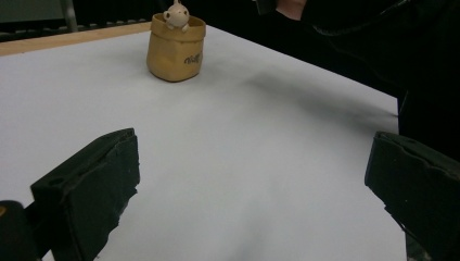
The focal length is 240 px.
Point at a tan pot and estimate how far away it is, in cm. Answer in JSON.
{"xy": [175, 56], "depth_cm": 32.2}
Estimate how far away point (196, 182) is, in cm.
21.2
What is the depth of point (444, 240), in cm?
6.1
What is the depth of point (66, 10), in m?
1.454
